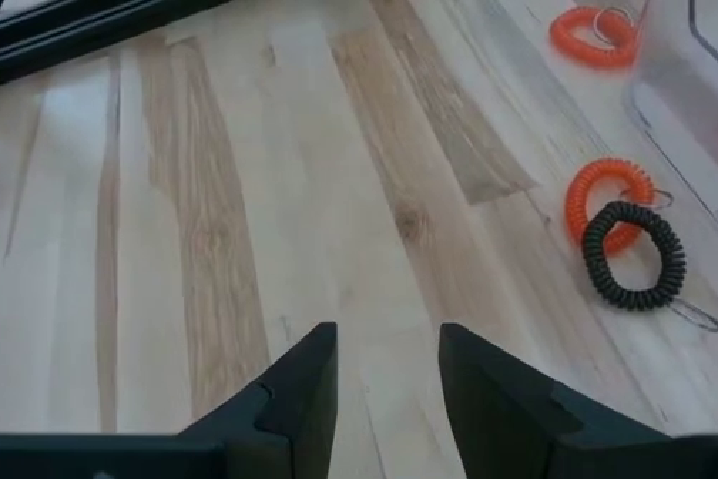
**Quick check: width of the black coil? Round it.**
5 cm.

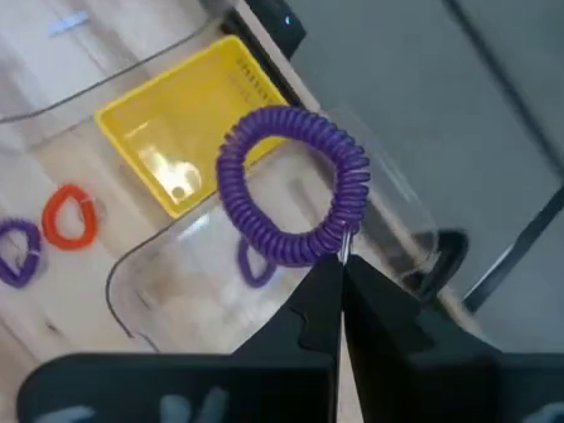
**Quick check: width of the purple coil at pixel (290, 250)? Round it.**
5 cm.

